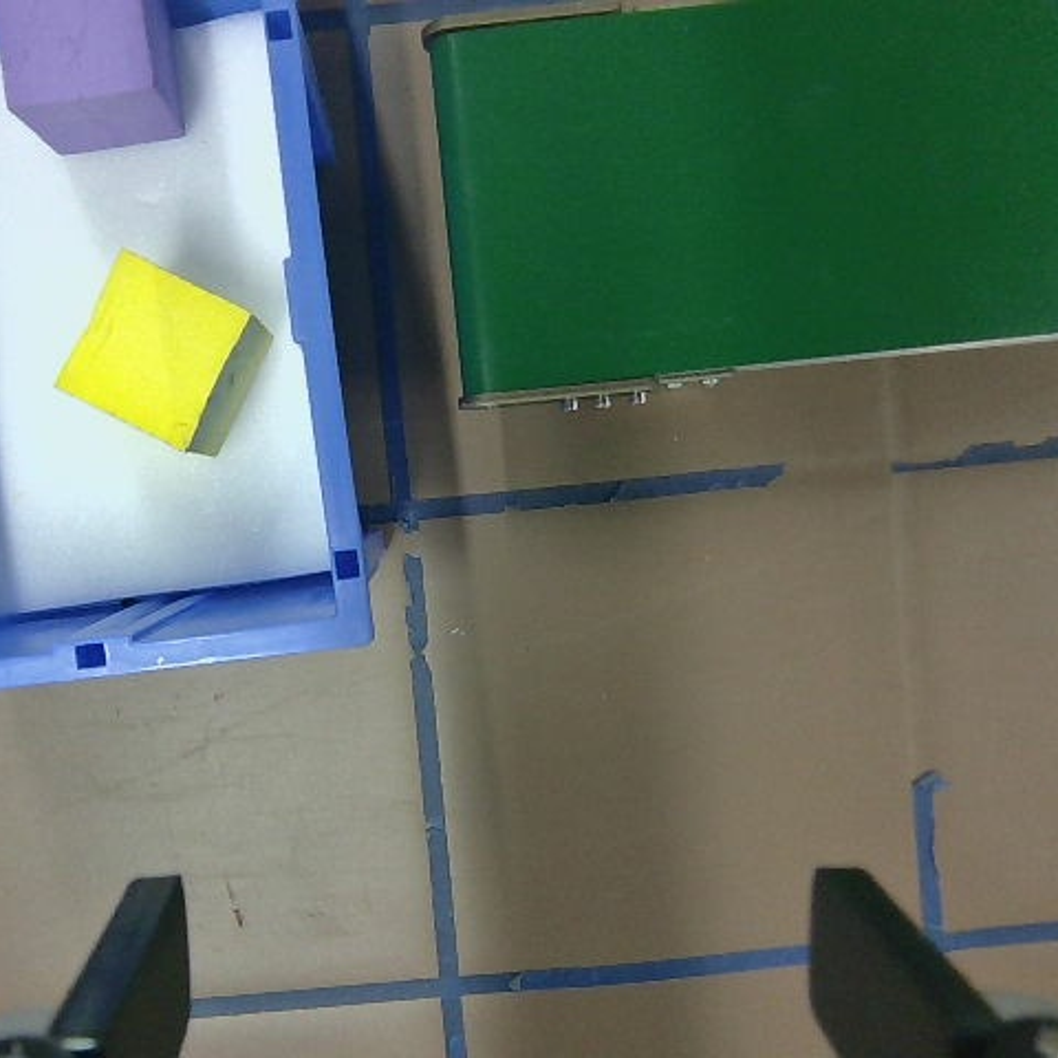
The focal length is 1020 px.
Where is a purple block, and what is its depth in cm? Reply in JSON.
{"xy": [89, 65], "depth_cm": 40.0}
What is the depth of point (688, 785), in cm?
50.4
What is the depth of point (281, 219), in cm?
46.6
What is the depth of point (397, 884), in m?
0.512
